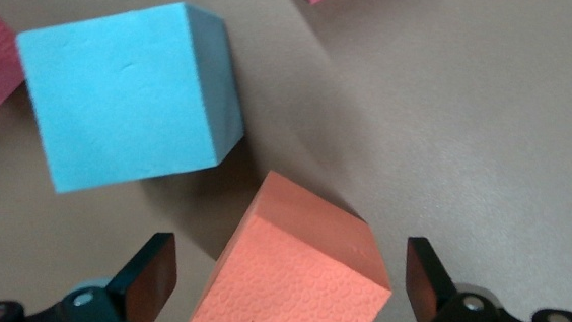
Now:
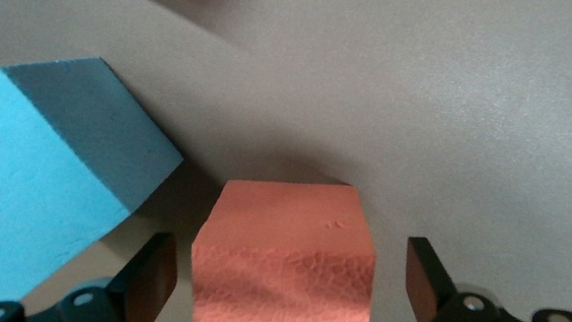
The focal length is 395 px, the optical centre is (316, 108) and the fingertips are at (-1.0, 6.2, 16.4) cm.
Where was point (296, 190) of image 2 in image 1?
[326, 206]
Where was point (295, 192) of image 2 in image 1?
[326, 208]
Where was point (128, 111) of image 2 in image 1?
[227, 76]
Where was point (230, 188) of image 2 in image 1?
[273, 177]
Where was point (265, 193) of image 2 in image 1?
[301, 196]
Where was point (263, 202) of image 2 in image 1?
[301, 203]
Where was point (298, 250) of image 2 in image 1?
[331, 258]
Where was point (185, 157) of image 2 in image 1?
[245, 134]
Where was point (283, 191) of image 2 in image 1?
[316, 202]
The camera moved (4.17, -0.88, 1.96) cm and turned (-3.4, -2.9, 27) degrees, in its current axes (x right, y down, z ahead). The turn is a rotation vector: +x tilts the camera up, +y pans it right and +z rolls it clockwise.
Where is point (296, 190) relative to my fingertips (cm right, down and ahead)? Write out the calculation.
In image 1: (326, 206)
Lens distortion: small
With the camera's turn undone = (326, 206) rotated by (3.4, 2.9, -27) degrees = (383, 163)
Parallax in x = 383 - 296 = 87 px
Pixels from centre = 383 - 316 = 67 px
Depth = (focal length * move right - pixels from centre * move ahead) / parallax = (395 * 4.17 - 67 * 1.96) / 87 = (1647.15 - 131.32) / 87 = 1515.83 / 87 = 17.4 cm
Right of the camera = (x - centre x) * depth / focal length = (296 - 316) * 17.4 / 395 = -0.9 cm
Down from the camera = (y - centre y) * depth / focal length = (190 - 108) * 17.4 / 395 = 3.6 cm
From the fingertips = (right, down, depth) - fingertips = (-0.9, 3.6, 17.4) - (-1.0, 6.2, 16.4) = (0.1, -2.6, 1.0) cm
Is that point where the fingertips would close? no
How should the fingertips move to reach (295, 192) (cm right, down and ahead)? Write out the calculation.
In image 1: (326, 208)
Lens distortion: small
With the camera's turn undone = (326, 208) rotated by (3.4, 2.9, -27) degrees = (384, 165)
Parallax in x = 384 - 295 = 89 px
Pixels from centre = 384 - 316 = 68 px
Depth = (focal length * move right - pixels from centre * move ahead) / parallax = (395 * 4.17 - 68 * 1.96) / 89 = (1647.15 - 133.28) / 89 = 1513.87 / 89 = 17.0 cm
Right of the camera = (x - centre x) * depth / focal length = (295 - 316) * 17.0 / 395 = -0.9 cm
Down from the camera = (y - centre y) * depth / focal length = (192 - 108) * 17.0 / 395 = 3.6 cm
From the fingertips = (right, down, depth) - fingertips = (-0.9, 3.6, 17.0) - (-1.0, 6.2, 16.4) = (0.1, -2.6, 0.6) cm
Is that point where the fingertips would close? no
